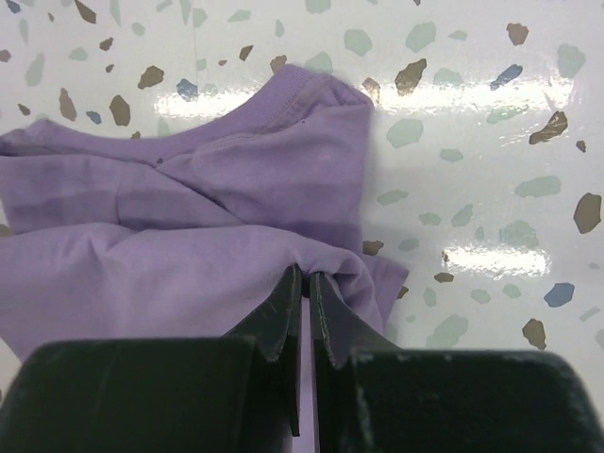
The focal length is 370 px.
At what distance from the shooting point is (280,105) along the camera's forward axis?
20.4cm

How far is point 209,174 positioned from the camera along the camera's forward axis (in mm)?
214

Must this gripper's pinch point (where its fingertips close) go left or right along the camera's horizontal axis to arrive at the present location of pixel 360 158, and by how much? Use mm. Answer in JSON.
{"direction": "right", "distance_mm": 29}

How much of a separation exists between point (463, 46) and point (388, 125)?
52mm

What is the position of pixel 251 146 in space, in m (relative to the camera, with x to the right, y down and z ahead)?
(-0.032, -0.047, 0.204)

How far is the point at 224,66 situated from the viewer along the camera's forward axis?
0.212 metres

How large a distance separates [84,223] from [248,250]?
136 mm

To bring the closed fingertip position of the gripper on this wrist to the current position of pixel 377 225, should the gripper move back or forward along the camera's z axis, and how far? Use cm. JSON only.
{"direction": "forward", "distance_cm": 6.3}

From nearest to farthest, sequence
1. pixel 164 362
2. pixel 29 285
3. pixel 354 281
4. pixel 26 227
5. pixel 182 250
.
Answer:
1. pixel 164 362
2. pixel 354 281
3. pixel 182 250
4. pixel 29 285
5. pixel 26 227

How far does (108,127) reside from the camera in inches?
9.37

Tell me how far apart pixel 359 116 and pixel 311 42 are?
4.9cm

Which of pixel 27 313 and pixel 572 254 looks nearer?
pixel 572 254

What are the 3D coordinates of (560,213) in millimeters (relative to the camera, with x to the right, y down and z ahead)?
(129, -10, 190)

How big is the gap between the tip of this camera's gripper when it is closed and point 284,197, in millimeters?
71

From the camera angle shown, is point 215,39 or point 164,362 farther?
point 215,39

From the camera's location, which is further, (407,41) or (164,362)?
(407,41)

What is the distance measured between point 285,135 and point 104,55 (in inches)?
5.17

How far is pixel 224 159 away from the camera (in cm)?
21.1

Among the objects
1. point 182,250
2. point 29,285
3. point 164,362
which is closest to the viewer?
point 164,362

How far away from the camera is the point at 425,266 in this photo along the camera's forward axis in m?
0.212

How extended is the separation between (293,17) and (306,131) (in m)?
0.063

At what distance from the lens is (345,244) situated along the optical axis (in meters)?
0.210

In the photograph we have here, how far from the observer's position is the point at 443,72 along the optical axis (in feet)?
0.615

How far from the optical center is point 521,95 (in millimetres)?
182

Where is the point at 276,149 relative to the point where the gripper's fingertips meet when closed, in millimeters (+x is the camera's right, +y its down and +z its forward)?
(-16, -63, 53)

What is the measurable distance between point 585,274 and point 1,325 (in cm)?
34.8

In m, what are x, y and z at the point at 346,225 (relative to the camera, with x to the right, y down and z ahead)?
(0.021, -0.004, 0.207)
